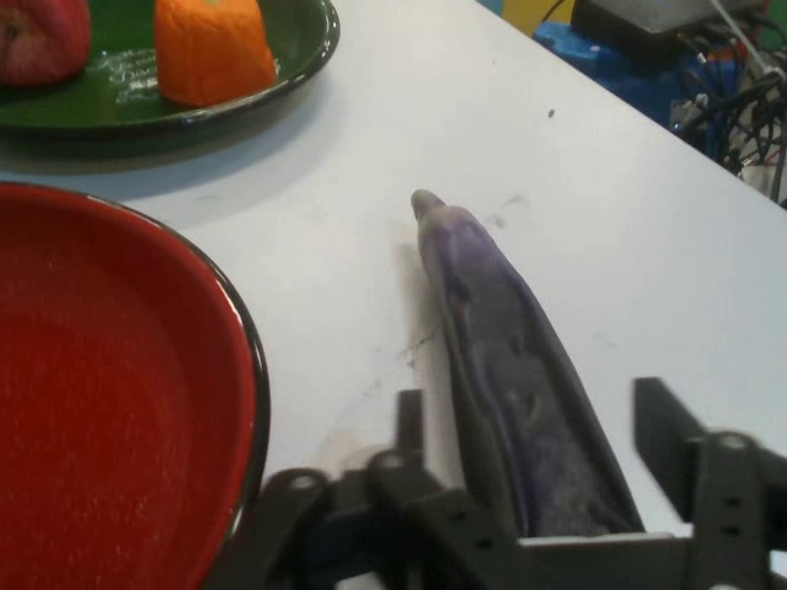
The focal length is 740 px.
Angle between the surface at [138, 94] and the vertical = 88°
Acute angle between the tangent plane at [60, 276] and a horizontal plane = 36°
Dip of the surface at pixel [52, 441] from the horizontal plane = 1°
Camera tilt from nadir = 47°
